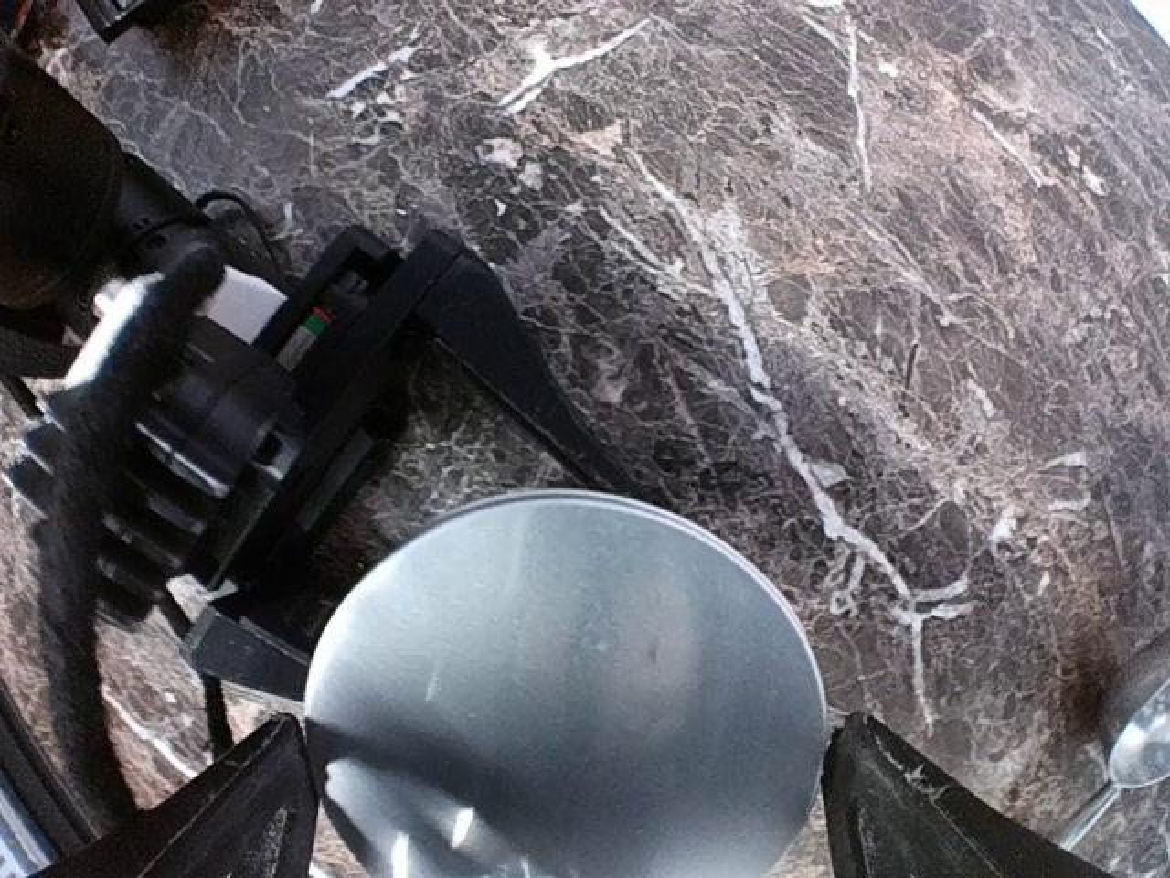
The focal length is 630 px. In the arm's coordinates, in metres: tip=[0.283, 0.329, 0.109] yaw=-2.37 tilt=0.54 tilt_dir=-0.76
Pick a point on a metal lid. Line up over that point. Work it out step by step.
Metal lid: at (567, 686)
Where the gripper would land: (570, 758)
Error right in the image: about 0.000 m
Error up in the image: about 0.014 m
Image right, in the arm's axes = (cos(yaw), sin(yaw)) = (cos(-2.37), sin(-2.37)) = (-0.717, -0.697)
Image up, in the arm's axes = (-sin(yaw), cos(yaw)) = (0.697, -0.717)
Move = error right * image right + error up * image up = 0.000 * (-0.717, -0.697) + 0.014 * (0.697, -0.717) = (0.010, -0.010) m
Target = tip + move = (0.283, 0.329) + (0.010, -0.010) = (0.293, 0.319) m
Length of the move = sqrt(0.010^2 + (-0.010)^2) = 0.014 m
Lined up before the move (within 0.02 m)? 0.014 < 0.02, so yes
